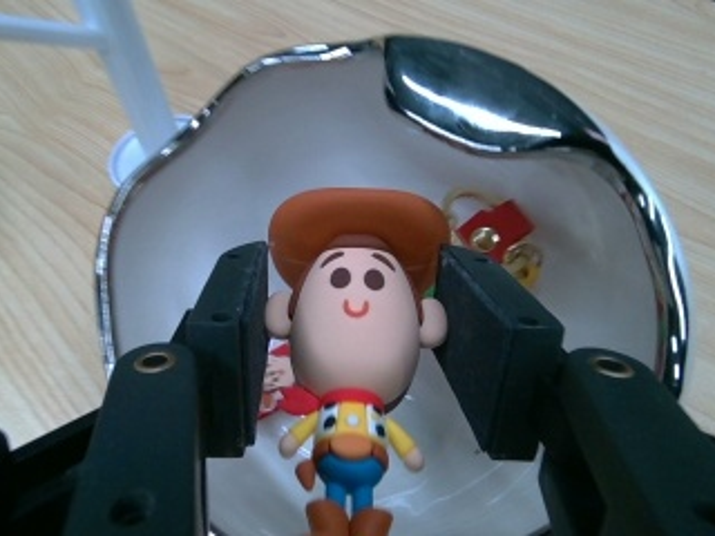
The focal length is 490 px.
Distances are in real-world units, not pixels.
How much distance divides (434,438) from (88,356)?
14.2 centimetres

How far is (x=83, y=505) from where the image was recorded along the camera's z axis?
4.5 centimetres

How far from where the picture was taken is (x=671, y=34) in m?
0.295

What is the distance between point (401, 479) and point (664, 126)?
0.719ft

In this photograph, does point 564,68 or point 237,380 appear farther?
point 564,68

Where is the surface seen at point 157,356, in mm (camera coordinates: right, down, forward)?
(-29, 13, 69)

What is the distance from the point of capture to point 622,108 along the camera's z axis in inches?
10.39

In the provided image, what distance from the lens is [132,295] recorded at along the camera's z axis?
126mm

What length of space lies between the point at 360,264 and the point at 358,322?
0.46 inches

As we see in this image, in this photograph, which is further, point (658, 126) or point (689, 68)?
point (689, 68)

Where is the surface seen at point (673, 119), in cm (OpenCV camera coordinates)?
(15.8, -7.5, 25.9)

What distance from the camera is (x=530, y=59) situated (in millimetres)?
286

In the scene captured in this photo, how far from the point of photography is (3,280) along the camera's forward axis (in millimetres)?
212

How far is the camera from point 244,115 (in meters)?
0.135

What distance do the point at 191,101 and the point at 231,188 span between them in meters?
0.158

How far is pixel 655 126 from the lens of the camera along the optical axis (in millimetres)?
256

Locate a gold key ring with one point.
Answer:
[492, 228]

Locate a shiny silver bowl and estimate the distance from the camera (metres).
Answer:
(175, 168), 0.131 metres

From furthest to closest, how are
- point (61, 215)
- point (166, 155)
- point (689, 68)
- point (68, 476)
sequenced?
point (689, 68) > point (61, 215) > point (166, 155) > point (68, 476)
